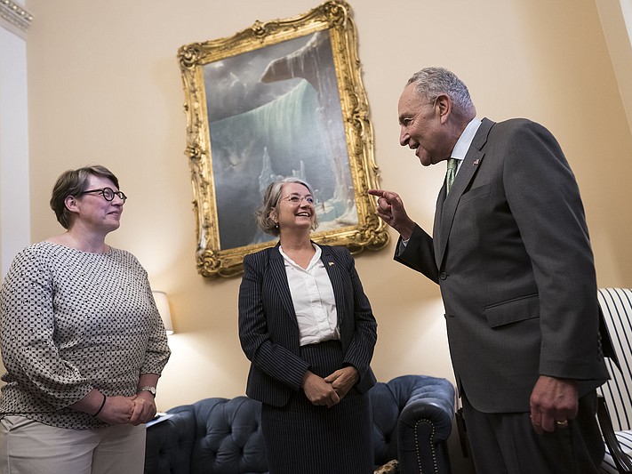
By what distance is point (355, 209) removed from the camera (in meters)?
3.91

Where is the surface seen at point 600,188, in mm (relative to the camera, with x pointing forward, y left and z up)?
(3497, -1790, 302)

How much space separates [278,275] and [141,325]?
0.61m

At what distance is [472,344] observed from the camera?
158 cm

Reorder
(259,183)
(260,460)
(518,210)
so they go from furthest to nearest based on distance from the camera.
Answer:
(259,183) → (260,460) → (518,210)

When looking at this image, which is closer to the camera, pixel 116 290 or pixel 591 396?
pixel 591 396

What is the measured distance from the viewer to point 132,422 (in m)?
2.19

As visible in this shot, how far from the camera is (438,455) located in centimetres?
261

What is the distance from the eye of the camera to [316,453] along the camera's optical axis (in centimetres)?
221

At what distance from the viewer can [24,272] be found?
2112mm

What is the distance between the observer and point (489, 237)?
1.55 metres

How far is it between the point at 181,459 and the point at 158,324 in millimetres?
1312

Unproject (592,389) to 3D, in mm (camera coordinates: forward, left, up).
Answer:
(1444, -718, -395)

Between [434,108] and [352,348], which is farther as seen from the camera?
[352,348]

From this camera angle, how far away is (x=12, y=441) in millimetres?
2056

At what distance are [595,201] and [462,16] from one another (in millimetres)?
1570

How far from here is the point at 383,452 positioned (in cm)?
326

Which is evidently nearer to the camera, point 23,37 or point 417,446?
point 417,446

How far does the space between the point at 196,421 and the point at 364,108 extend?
7.95 feet

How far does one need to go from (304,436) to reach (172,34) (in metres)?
3.68

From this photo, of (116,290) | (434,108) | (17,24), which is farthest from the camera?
(17,24)

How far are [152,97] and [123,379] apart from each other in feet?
9.95

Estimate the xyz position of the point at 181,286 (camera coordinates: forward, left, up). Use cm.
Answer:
(428, 102, -38)
